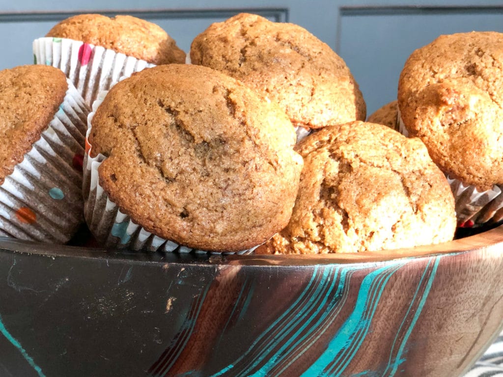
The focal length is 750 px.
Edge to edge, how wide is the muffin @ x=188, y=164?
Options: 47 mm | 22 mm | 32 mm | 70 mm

70 mm

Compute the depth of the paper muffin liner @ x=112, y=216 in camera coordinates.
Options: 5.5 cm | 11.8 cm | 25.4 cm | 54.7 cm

25.4 cm

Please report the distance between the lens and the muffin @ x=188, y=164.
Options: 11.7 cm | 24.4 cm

24.4 cm

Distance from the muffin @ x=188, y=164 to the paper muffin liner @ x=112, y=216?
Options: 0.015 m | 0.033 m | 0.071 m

0.033 m

